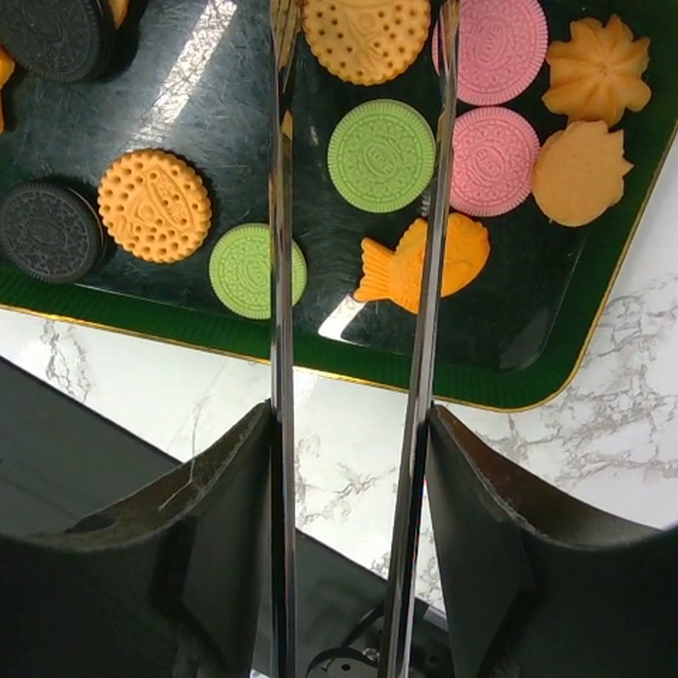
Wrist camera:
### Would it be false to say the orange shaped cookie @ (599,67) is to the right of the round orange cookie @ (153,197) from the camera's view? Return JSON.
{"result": "no"}

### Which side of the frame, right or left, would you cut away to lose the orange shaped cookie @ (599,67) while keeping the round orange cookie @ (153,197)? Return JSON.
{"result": "right"}

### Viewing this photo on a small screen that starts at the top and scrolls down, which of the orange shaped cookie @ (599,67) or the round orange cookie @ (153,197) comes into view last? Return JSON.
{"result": "the round orange cookie"}

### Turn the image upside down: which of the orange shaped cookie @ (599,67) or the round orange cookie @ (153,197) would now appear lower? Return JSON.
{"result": "the orange shaped cookie"}

